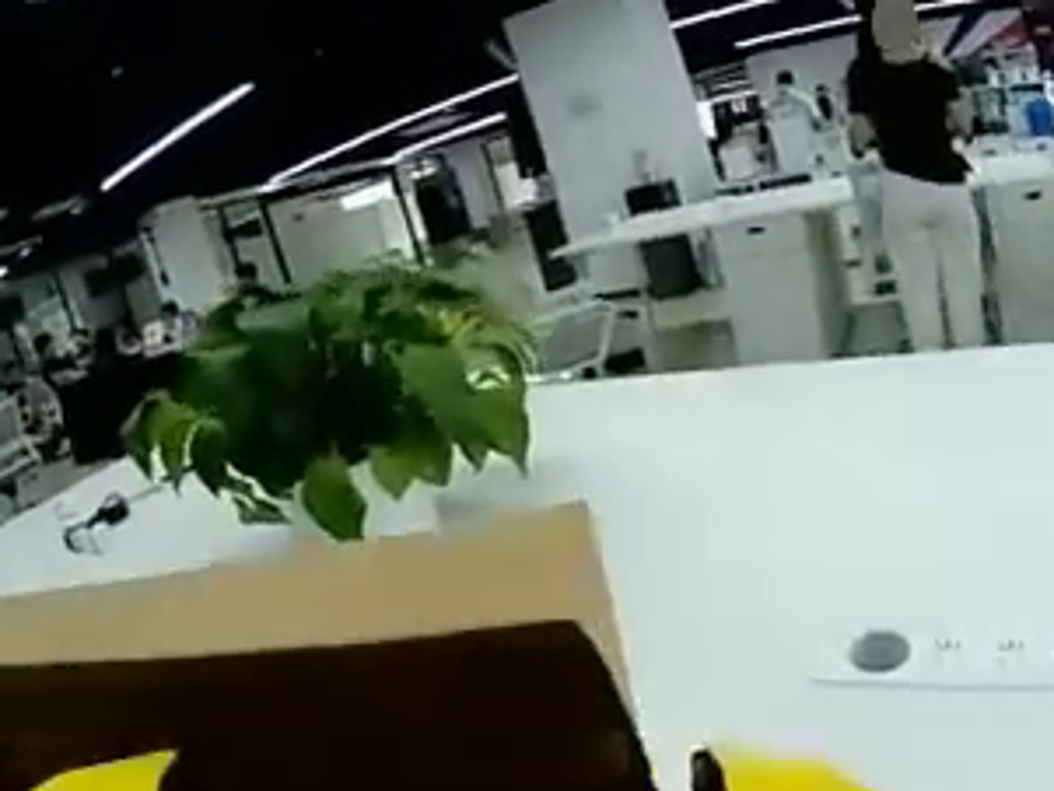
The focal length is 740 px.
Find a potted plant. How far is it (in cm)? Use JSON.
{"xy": [344, 390], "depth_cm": 57.9}
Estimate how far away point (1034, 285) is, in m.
2.013
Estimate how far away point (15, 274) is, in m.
5.083
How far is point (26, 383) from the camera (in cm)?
511.8
